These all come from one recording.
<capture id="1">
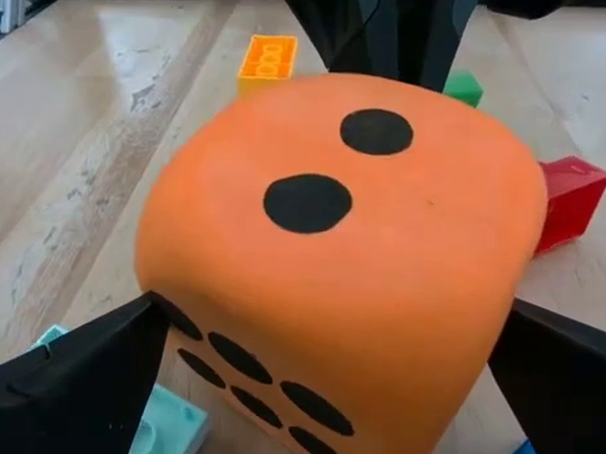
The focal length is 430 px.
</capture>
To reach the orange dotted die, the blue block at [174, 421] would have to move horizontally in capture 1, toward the right.
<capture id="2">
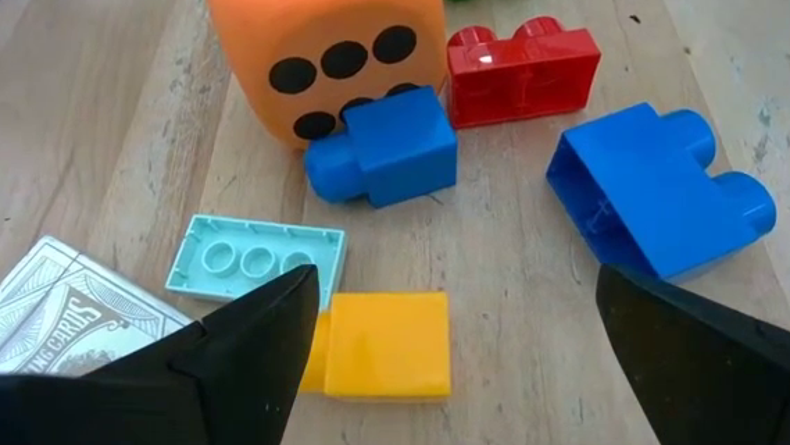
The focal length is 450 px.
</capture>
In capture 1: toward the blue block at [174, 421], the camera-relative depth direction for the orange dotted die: farther
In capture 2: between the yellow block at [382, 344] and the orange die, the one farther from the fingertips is the orange die.
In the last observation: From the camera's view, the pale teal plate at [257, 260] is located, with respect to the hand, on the left.
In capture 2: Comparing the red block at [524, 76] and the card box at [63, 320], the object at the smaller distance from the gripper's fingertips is the red block.
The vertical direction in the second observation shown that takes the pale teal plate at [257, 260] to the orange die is up.
